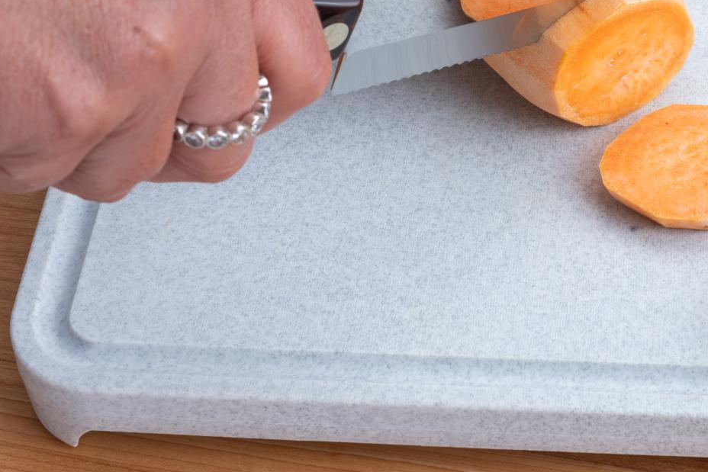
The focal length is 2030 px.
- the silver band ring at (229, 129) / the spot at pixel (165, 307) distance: 9.8 centimetres
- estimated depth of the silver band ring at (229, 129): 46.0 centimetres
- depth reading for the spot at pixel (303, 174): 56.7 centimetres
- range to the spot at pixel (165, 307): 53.6 centimetres
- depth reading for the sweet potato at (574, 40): 55.2 centimetres
